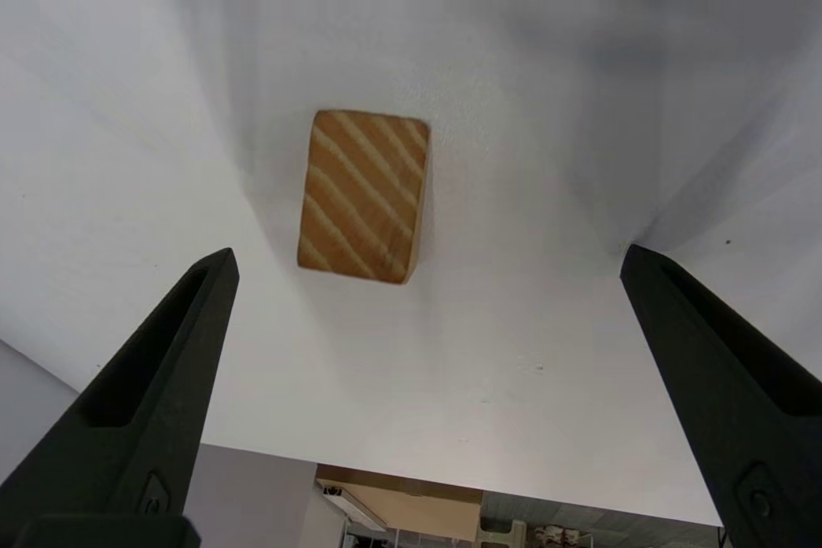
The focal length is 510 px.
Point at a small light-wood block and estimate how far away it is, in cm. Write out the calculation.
Location: (362, 207)
Edges: (354, 276), (373, 114)
Span in the image = √((373 − 354)² + (276 − 114)²) = 163 px
Actual span ≈ 3.5 cm
Depth = focal length × actual span / span in the image = 510 × 3.5 / 163 = 11.0 cm
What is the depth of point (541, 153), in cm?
10.9
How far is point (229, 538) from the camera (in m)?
0.531
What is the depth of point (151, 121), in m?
0.124
